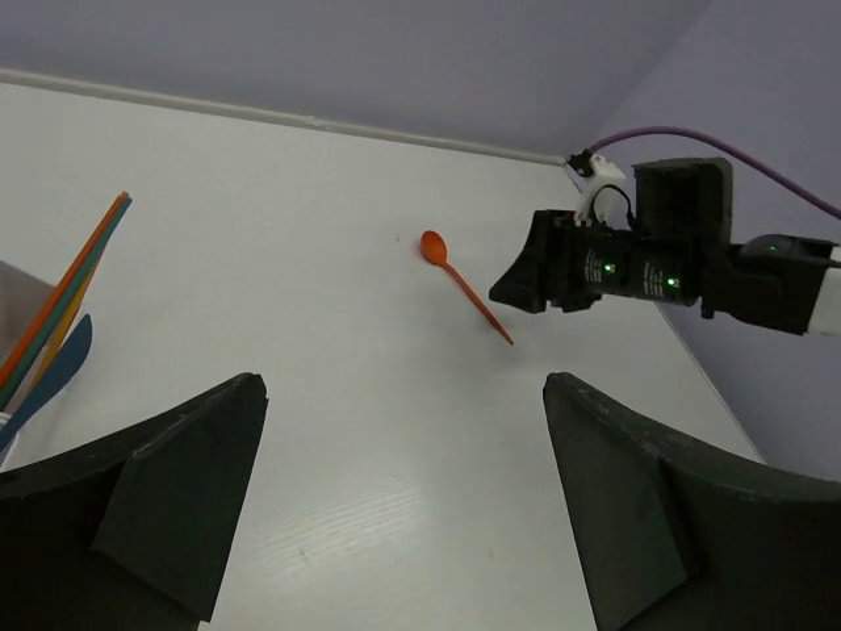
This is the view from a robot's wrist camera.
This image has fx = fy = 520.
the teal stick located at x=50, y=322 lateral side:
left
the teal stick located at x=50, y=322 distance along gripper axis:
0.121 metres
